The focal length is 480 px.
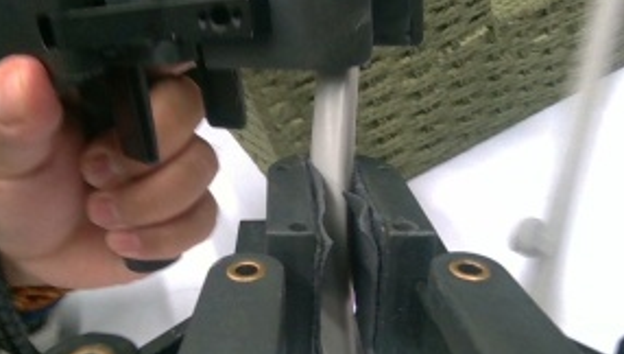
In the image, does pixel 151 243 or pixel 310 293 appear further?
pixel 151 243

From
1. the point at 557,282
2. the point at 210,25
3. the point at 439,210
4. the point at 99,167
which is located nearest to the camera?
the point at 210,25

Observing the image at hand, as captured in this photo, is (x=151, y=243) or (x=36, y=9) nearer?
(x=36, y=9)

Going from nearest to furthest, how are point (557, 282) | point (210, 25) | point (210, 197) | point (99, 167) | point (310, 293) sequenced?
point (310, 293), point (210, 25), point (99, 167), point (210, 197), point (557, 282)

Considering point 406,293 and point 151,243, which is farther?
point 151,243

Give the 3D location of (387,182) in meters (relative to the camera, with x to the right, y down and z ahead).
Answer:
(0.014, 0.001, 0.093)

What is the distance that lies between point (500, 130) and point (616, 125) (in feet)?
0.20

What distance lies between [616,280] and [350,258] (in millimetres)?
163

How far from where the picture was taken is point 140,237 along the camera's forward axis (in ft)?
0.55

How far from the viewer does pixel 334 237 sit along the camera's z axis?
0.300ft

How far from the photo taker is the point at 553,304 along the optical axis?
199 mm

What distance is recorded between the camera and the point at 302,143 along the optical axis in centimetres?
26.0

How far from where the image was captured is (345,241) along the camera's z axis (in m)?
0.09

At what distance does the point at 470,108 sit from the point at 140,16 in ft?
0.73

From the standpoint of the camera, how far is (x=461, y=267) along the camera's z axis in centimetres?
7.2

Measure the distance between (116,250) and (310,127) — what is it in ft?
0.41

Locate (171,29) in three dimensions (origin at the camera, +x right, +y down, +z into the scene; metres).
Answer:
(-0.035, -0.037, 0.116)

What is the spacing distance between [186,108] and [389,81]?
13.8 cm

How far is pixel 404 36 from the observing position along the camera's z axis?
0.13m

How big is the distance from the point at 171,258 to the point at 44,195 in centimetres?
5.1

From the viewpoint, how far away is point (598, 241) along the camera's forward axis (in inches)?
8.61

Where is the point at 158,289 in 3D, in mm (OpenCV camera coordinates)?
(-92, 67, 278)

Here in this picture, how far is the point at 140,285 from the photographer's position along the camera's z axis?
0.940 ft
